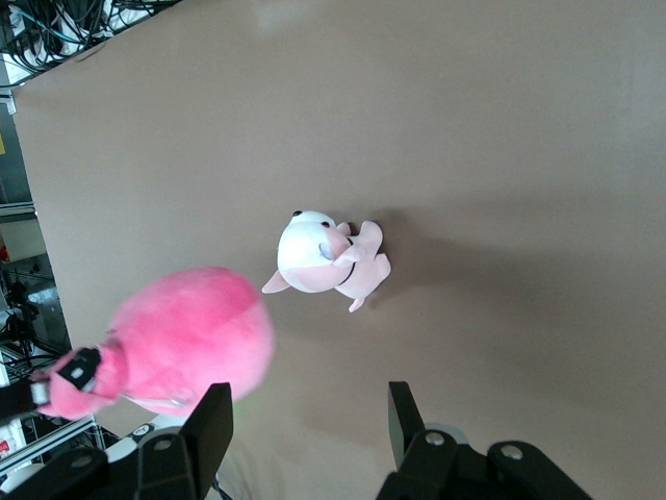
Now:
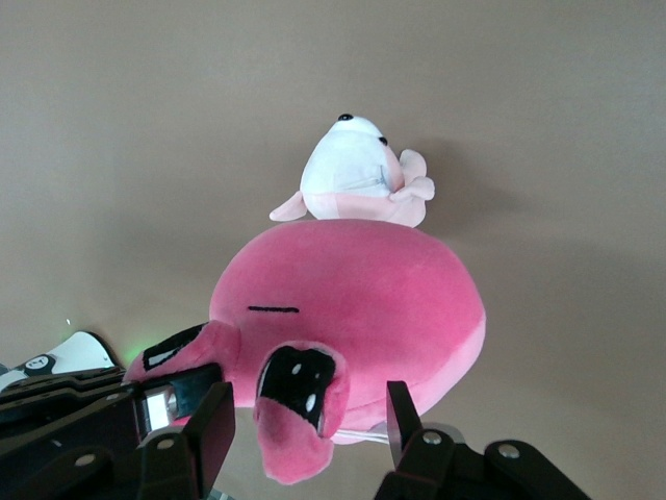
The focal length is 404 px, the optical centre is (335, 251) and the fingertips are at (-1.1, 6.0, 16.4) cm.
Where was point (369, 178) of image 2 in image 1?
[315, 253]
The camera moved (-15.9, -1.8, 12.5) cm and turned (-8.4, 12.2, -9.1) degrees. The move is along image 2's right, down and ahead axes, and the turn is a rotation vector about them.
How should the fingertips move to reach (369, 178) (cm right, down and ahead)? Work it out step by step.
Match in image 1: (315, 253)
Lens distortion: small
With the camera's turn undone = (315, 253) rotated by (8.4, -12.2, 9.1) degrees = (231, 182)
Parallax in x = 231 - 369 = -138 px
Pixels from centre = 231 - 335 = -104 px
Depth = (focal length * move right - pixels from centre * move ahead) / parallax = (404 * (-15.9) - (-104) * 12.5) / (-138) = (-6423.6 - (-1300)) / (-138) = -5123.6 / (-138) = 37.1 cm
Right of the camera = (x - centre x) * depth / focal length = (369 - 335) * 37.1 / 404 = 3.1 cm
Down from the camera = (y - centre y) * depth / focal length = (178 - 251) * 37.1 / 404 = -6.7 cm
Offset = (right, down, depth) - fingertips = (3.1, -6.7, 37.1) - (-1.1, 6.0, 16.4) = (4.2, -12.7, 20.7) cm
Between the fingers? no
